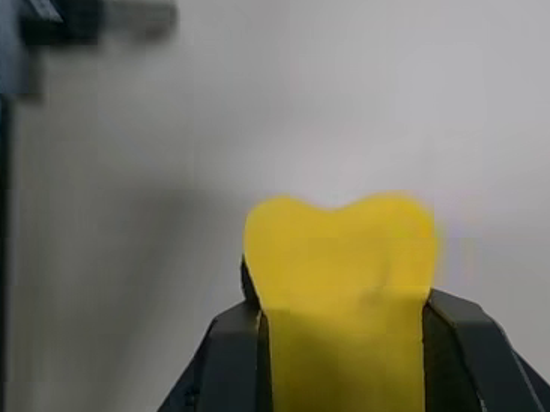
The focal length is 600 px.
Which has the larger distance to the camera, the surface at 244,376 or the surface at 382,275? the surface at 382,275
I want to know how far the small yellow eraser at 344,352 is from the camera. approximately 8.8 centimetres
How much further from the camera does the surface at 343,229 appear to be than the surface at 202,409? approximately 3.0 centimetres
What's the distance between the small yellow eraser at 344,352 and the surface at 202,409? approximately 3.0 centimetres
